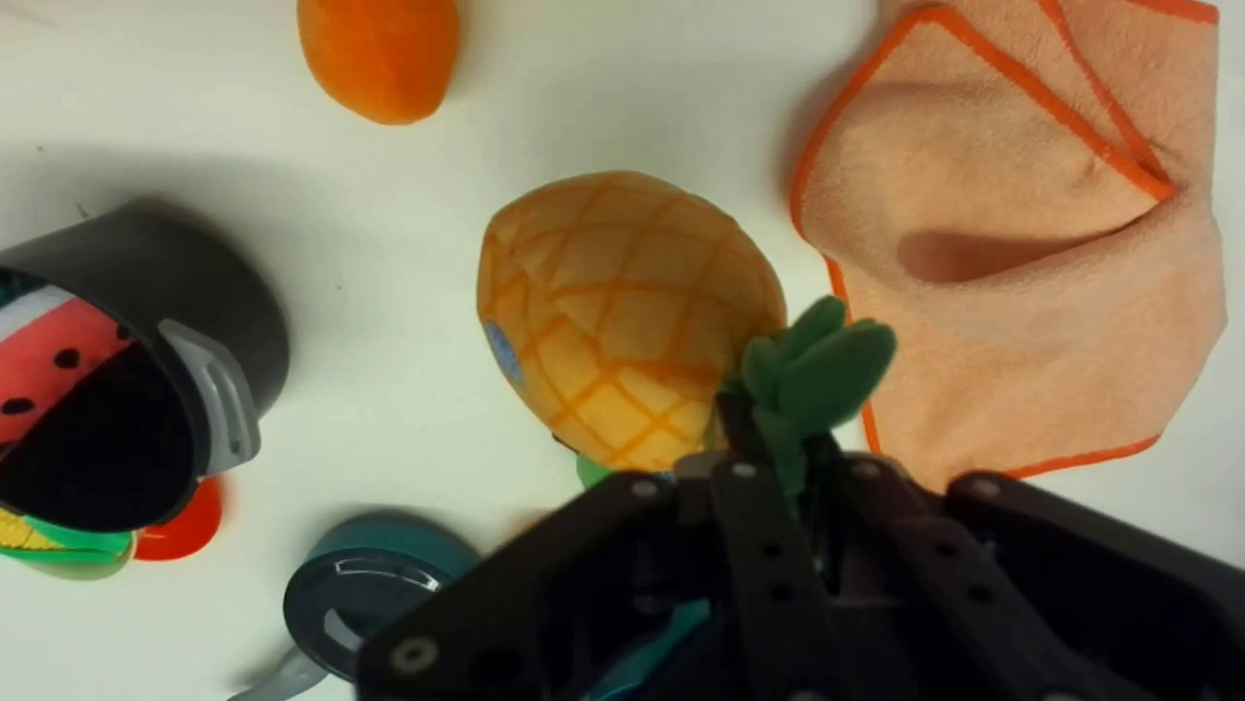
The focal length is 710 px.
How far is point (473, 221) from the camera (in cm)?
30.7
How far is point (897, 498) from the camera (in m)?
0.12
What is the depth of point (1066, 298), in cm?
27.4
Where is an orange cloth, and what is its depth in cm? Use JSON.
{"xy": [1000, 193], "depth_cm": 26.9}
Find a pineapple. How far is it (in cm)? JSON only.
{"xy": [628, 293], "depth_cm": 16.9}
